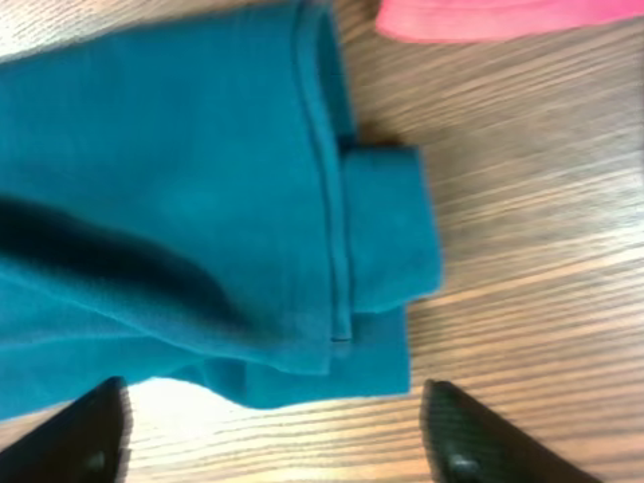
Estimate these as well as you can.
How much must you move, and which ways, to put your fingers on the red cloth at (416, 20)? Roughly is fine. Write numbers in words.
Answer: Right by four centimetres; up by eight centimetres; forward by nine centimetres.
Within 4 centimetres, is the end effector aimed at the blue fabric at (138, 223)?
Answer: No.
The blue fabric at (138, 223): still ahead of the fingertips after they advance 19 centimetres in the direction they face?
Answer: No.
